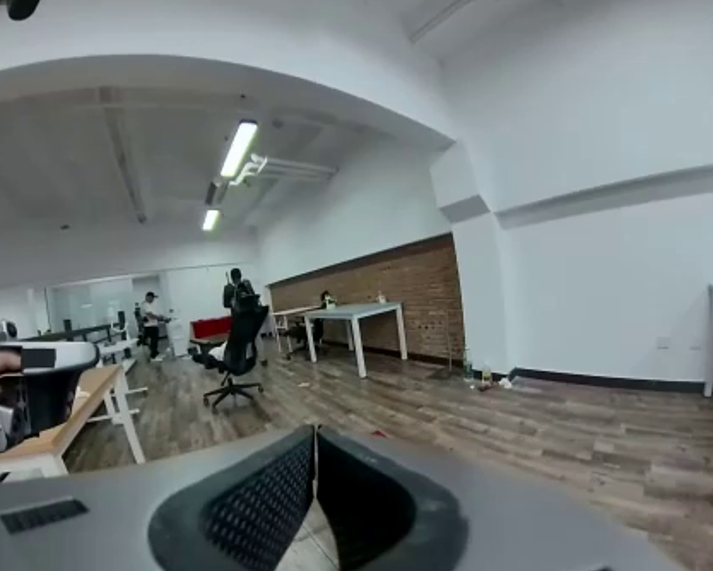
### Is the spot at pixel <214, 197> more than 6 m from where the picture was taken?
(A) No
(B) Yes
(A)

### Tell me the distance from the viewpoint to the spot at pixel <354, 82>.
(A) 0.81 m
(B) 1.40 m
(B)

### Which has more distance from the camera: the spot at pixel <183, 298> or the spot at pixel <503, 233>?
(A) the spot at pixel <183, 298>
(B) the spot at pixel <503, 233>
(A)

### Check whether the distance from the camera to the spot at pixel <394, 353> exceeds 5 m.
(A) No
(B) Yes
(A)

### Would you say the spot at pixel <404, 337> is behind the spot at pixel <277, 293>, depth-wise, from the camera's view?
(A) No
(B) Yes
(A)

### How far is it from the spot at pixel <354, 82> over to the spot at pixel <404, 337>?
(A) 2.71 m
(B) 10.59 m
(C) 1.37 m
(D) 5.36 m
(A)

